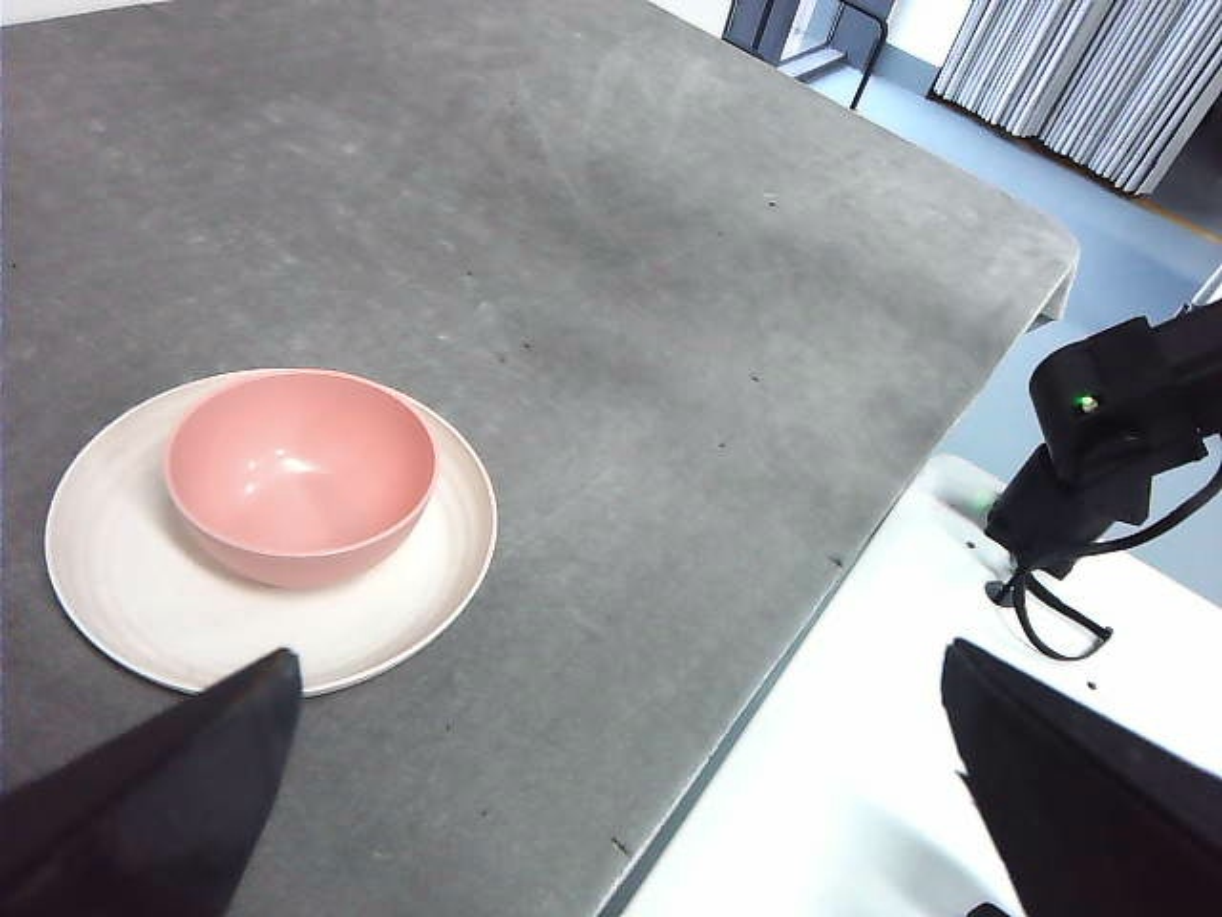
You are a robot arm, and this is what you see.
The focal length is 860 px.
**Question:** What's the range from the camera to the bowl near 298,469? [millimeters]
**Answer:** 470 millimeters

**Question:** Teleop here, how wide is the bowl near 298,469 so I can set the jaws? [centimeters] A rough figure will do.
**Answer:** 12 centimeters

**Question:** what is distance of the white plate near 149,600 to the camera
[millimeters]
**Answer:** 401 millimeters

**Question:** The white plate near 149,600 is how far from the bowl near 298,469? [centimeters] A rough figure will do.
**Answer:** 10 centimeters

